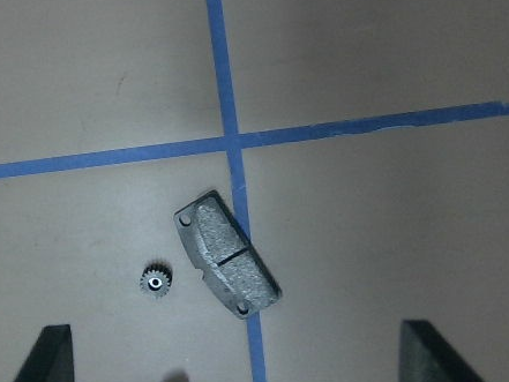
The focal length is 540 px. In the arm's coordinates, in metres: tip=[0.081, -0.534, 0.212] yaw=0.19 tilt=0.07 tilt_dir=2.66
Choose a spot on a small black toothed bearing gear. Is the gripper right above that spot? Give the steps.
Small black toothed bearing gear: pixel (156, 281)
Spot straight below the gripper: (228, 203)
Offset right in the image ≈ -0.051 m
Offset up in the image ≈ -0.055 m
Image right, in the arm's axes = (cos(yaw), sin(yaw)) = (cos(0.19), sin(0.19)) = (0.982, 0.189)
Image up, in the arm's axes = (-sin(yaw), cos(yaw)) = (-0.189, 0.982)
Move = offset right × image right + offset up × image up = -0.051 × (0.982, 0.189) + (-0.055) × (-0.189, 0.982) = (-0.040, -0.064) m
New position = tip + move = (0.081, -0.534) + (-0.040, -0.064) = (0.041, -0.598) m
Distance to move = √((-0.040)² + (-0.064)²) = 0.075 m
Lined up (within 0.02 m)? 0.075 ≥ 0.02, so no
